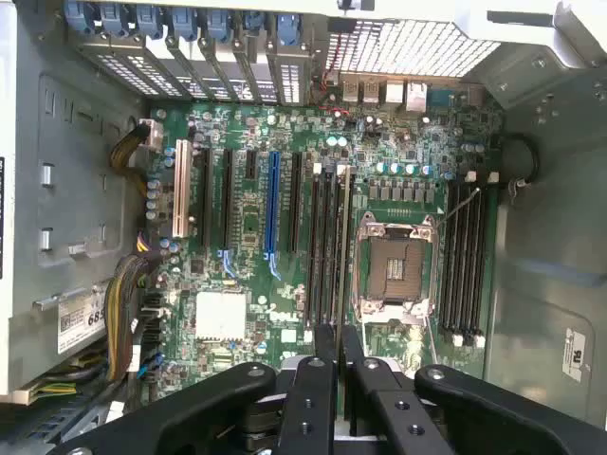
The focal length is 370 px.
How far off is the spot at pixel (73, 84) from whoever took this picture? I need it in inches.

9.2 inches

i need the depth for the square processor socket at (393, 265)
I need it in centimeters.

34.2 centimeters

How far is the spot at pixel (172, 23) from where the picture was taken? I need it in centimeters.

21.9 centimeters

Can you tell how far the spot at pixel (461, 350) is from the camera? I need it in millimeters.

345 millimeters

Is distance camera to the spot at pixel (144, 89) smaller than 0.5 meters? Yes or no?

Yes

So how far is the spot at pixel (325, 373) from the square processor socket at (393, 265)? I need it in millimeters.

248 millimeters

